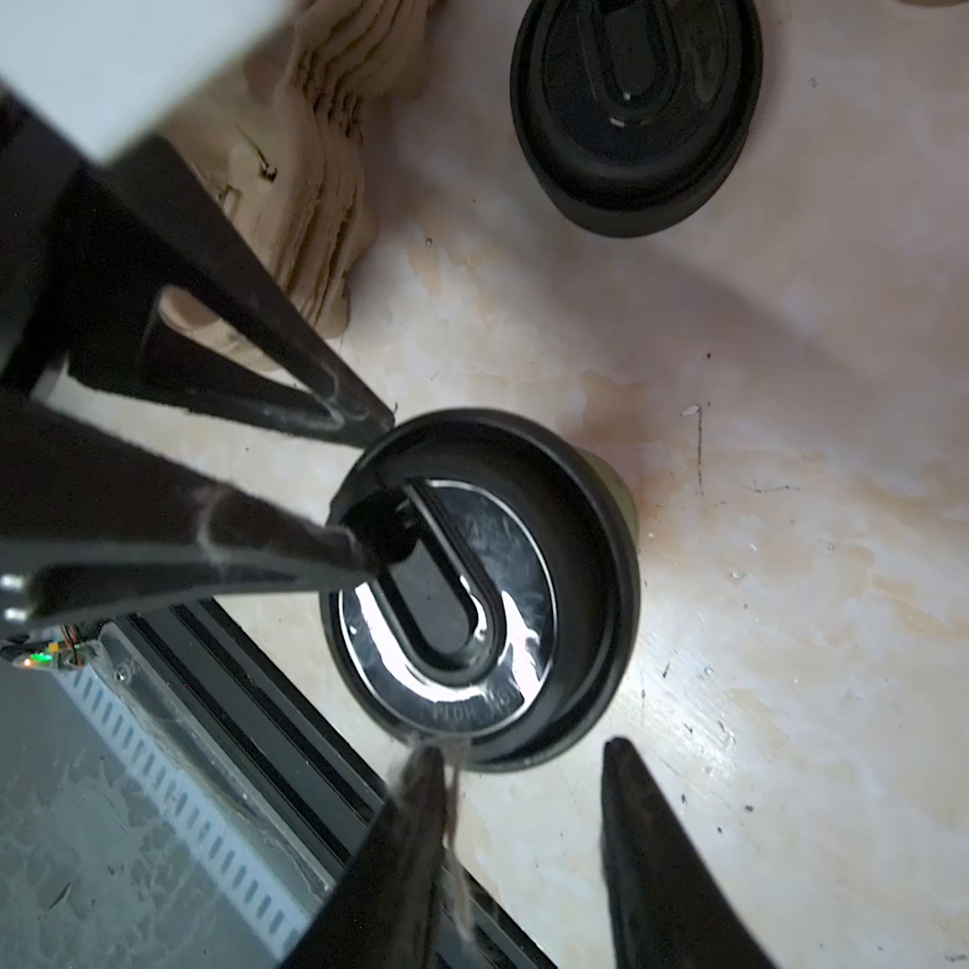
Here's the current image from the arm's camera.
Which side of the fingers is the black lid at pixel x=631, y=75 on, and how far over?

Right by 40 millimetres

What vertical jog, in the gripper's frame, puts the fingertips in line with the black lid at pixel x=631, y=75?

Up by 113 millimetres

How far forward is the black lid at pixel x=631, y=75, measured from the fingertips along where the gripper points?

About 154 millimetres

